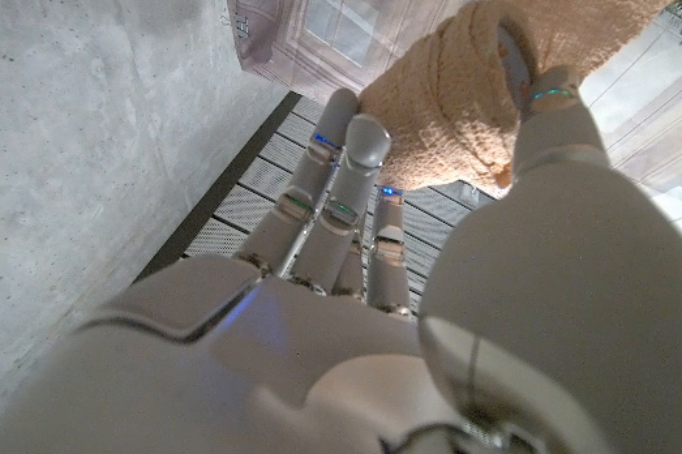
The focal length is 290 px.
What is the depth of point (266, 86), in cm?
143.7
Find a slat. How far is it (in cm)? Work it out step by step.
Position in the image: (245, 206)
Endpoints: (236, 225), (252, 192)
Size in pixels = √((252 − 236)² + (225 − 192)²) = 37 px
Physical size ≈ 16.8 cm
Distance = focal length × physical size / size in pixels = 290 × 16.8 / 37 = 131.7 cm
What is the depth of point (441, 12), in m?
0.56
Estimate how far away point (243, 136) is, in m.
1.42
